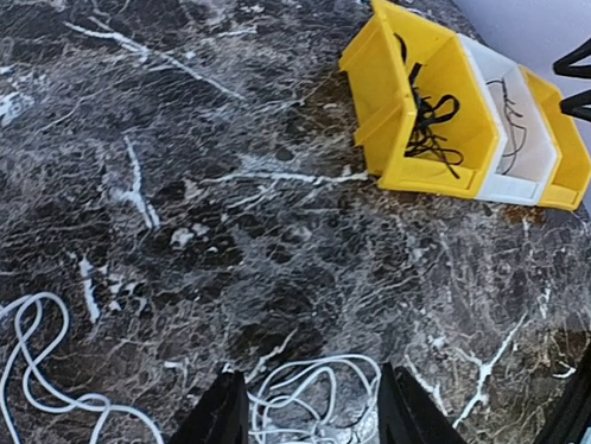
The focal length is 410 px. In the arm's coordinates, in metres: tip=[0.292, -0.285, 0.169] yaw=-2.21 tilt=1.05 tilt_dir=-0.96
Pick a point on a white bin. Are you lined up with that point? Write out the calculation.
White bin: pixel (519, 177)
Going straight down, the gripper lands at: (187, 387)
Offset right in the picture ≈ 0.318 m
Offset up in the picture ≈ 0.203 m
Picture right, in the arm's axes = (cos(yaw), sin(yaw)) = (cos(-2.21), sin(-2.21)) = (-0.597, -0.803)
Picture up, in the arm's axes = (-sin(yaw), cos(yaw)) = (0.803, -0.597)
Move = offset right × picture right + offset up × picture up = 0.318 × (-0.597, -0.803) + 0.203 × (0.803, -0.597) = (-0.027, -0.377) m
Goal = tip + move = (0.292, -0.285) + (-0.027, -0.377) = (0.265, -0.662) m
Length of the move = √((-0.027)² + (-0.377)²) = 0.378 m
Lined up (within 0.02 m)? 0.378 ≥ 0.02, so no
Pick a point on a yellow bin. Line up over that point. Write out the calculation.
Yellow bin: pixel (374, 64)
Going straight down, the gripper lands at: (187, 387)
Offset right in the picture ≈ 0.123 m
Offset up in the picture ≈ 0.268 m
Picture right, in the arm's axes = (cos(yaw), sin(yaw)) = (cos(-2.21), sin(-2.21)) = (-0.597, -0.803)
Picture up, in the arm's axes = (-sin(yaw), cos(yaw)) = (0.803, -0.597)
Move = offset right × picture right + offset up × picture up = 0.123 × (-0.597, -0.803) + 0.268 × (0.803, -0.597) = (0.142, -0.259) m
Goal = tip + move = (0.292, -0.285) + (0.142, -0.259) = (0.434, -0.544) m
Length of the move = √(0.142² + (-0.259)²) = 0.295 m
Lined up already (within 0.02 m)? 0.295 ≥ 0.02, so no
